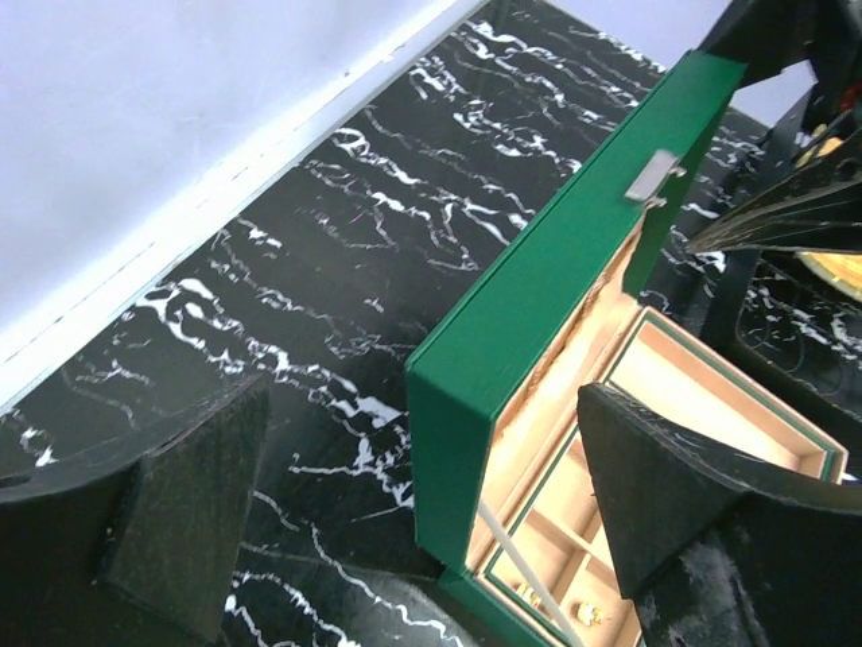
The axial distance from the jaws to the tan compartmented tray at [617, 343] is 143 mm.
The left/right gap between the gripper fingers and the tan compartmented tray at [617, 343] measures 127 mm to the right.
